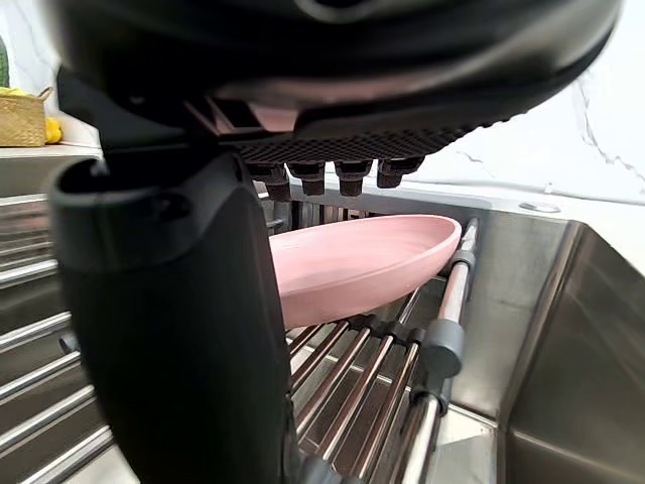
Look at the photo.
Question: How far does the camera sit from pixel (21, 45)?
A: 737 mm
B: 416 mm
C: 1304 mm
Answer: A

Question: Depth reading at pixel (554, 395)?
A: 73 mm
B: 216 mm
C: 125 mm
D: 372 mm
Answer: B

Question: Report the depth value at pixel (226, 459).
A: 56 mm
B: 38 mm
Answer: A

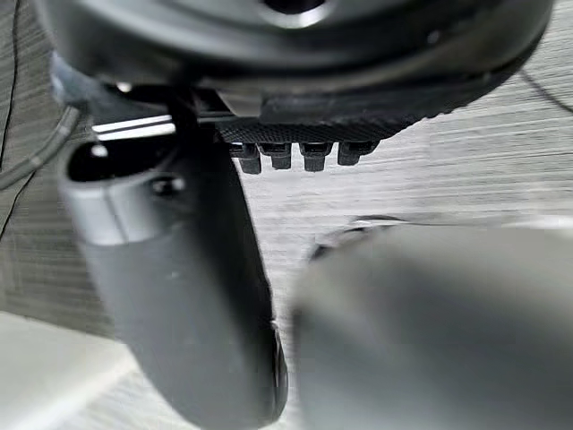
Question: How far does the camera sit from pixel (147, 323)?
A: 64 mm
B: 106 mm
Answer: A

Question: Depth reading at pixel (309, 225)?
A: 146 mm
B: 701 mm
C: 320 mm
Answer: B

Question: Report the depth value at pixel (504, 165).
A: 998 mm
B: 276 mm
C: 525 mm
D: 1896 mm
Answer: C

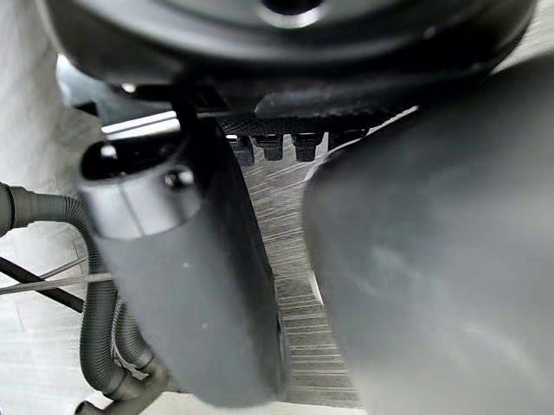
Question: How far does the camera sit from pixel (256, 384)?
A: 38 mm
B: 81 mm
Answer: B

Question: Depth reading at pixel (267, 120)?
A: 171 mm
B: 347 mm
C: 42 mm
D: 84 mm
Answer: D

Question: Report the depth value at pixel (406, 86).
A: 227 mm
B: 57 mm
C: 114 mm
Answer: B

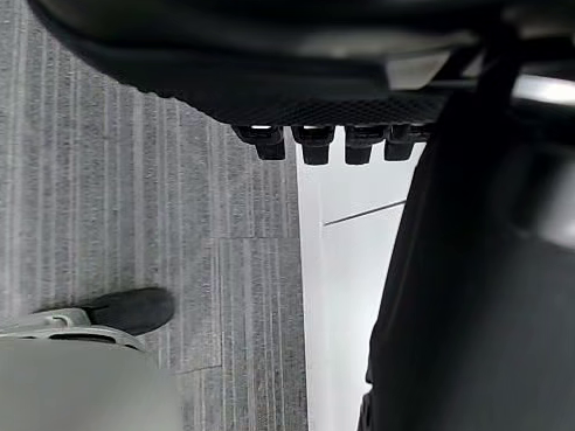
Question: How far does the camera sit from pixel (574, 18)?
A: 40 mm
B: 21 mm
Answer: A

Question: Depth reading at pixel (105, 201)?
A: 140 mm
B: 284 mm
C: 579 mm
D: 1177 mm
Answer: C

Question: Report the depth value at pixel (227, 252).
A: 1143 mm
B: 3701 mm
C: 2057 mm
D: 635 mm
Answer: D

